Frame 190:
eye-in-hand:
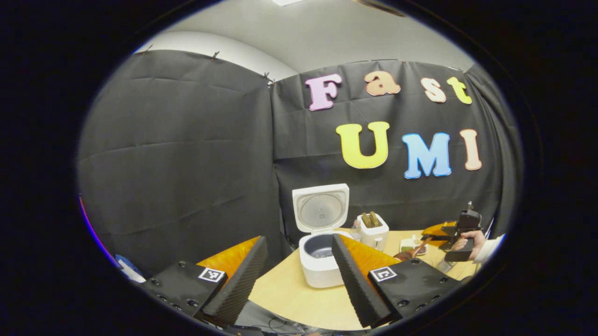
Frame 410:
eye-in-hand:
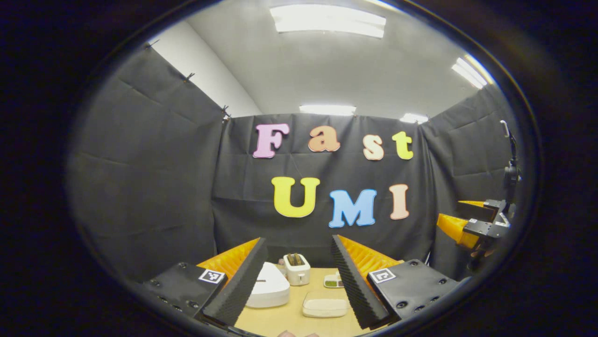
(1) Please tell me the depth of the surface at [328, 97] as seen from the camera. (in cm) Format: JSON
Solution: {"answer_cm": 236.1}
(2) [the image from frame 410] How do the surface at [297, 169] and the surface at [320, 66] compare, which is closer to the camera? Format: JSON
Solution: {"answer": "surface at [297, 169]"}
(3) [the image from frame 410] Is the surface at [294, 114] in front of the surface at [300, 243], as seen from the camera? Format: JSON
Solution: {"answer": false}
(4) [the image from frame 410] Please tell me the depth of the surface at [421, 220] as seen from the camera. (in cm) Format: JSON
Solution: {"answer_cm": 71.1}
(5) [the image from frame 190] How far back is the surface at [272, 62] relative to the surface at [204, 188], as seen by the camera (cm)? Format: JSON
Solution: {"answer_cm": 119.1}
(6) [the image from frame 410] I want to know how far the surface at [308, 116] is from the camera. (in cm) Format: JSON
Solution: {"answer_cm": 112.2}
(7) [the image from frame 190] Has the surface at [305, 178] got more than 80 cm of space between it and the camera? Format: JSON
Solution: {"answer": true}
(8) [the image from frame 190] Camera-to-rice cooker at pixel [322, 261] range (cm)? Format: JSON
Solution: {"answer_cm": 42.2}
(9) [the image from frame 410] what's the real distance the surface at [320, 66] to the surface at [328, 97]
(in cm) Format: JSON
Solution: {"answer_cm": 75.6}
